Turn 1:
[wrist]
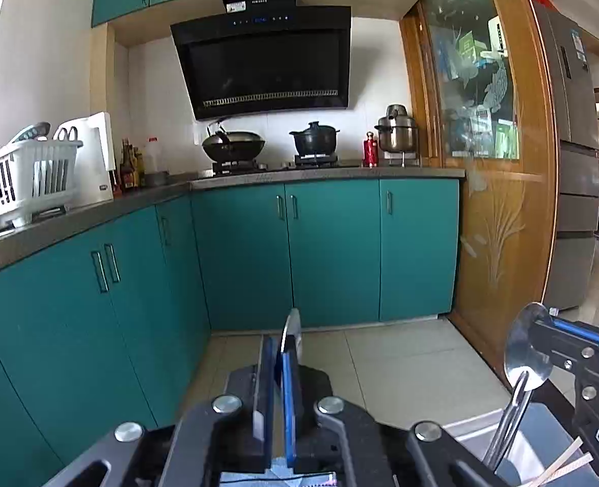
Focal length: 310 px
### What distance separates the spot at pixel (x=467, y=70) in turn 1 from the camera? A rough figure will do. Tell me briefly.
About 4 feet.

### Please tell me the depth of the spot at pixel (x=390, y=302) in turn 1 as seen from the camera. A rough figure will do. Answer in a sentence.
It's about 5 feet away.

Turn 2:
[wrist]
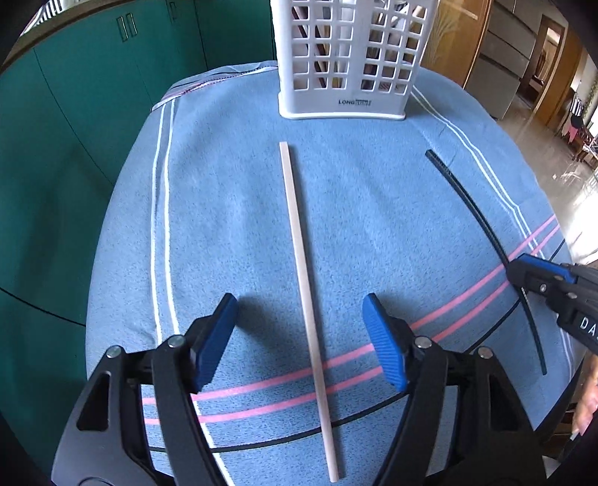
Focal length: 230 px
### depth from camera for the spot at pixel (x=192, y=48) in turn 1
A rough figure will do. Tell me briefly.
4 feet.

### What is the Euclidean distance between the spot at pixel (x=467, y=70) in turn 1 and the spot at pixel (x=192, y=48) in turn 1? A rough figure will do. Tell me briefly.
Somewhere around 4 feet.

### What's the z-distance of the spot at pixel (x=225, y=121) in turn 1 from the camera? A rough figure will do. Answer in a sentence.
It's 6 feet away.

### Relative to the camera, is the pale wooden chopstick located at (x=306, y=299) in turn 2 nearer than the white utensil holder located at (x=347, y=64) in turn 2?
yep

